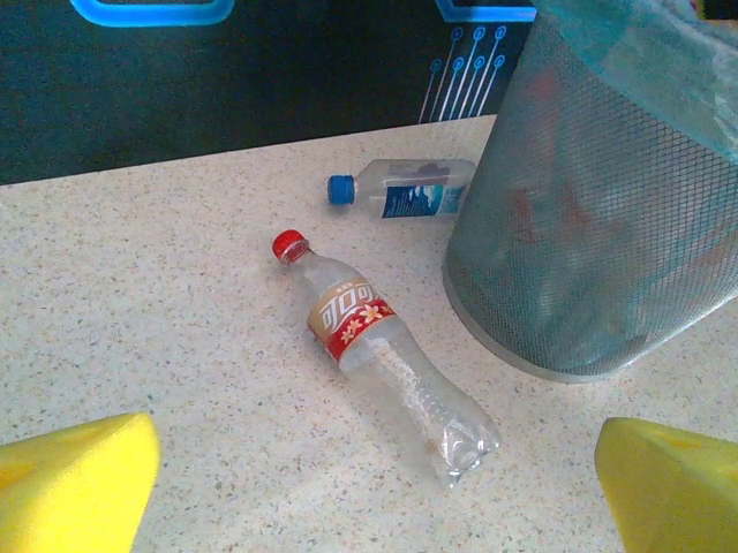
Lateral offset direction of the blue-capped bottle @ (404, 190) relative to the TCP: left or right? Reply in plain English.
The blue-capped bottle @ (404, 190)? right.
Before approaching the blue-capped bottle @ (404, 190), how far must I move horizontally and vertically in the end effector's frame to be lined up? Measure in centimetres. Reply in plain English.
The gripper should go 2.8 centimeters to the right and 5.9 centimeters down.
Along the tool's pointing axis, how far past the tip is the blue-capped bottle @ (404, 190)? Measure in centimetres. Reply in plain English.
Roughly 38.4 centimeters ahead of the tips.
